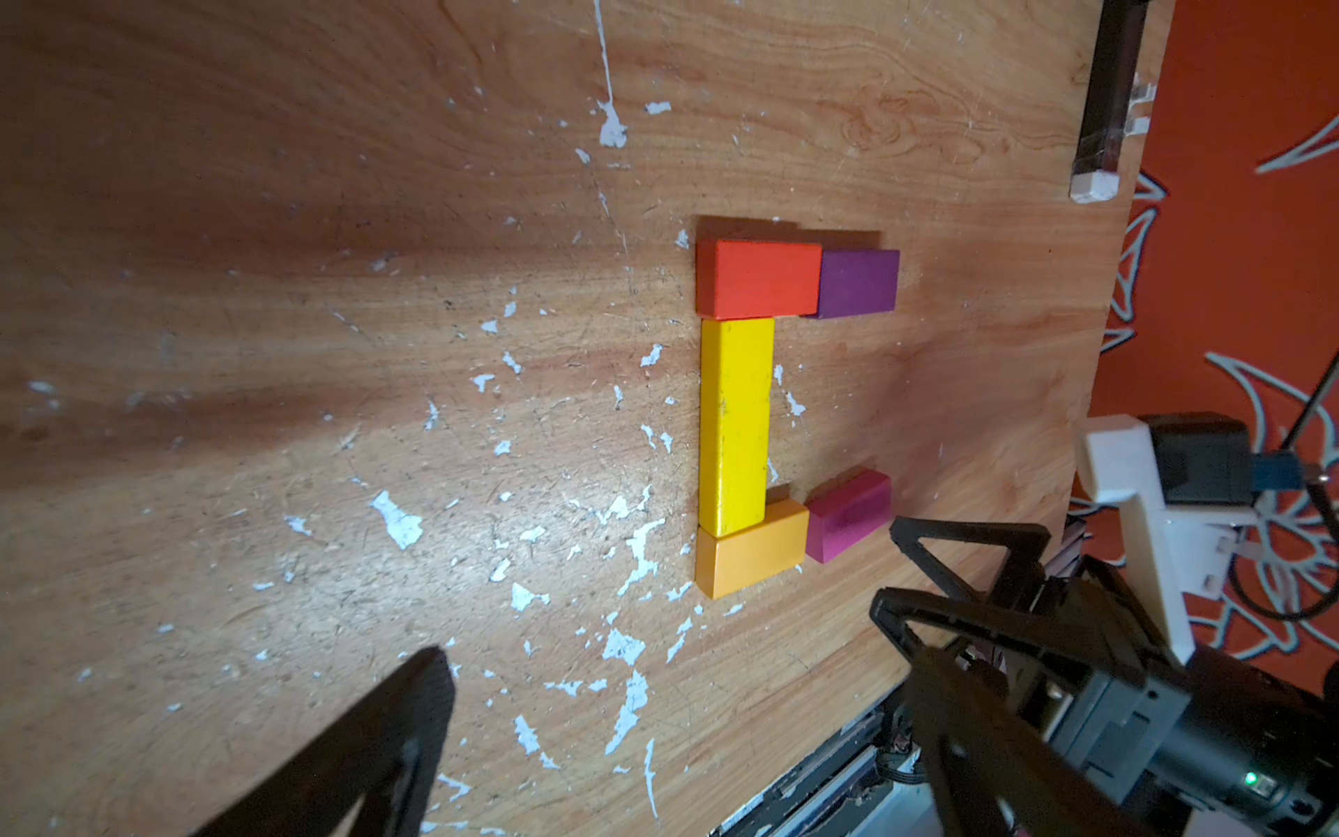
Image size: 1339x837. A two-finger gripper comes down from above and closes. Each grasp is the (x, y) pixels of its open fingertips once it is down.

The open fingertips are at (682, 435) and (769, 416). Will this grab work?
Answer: Yes

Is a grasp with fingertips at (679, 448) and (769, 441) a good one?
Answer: Yes

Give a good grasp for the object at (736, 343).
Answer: [[660, 421], [785, 418]]

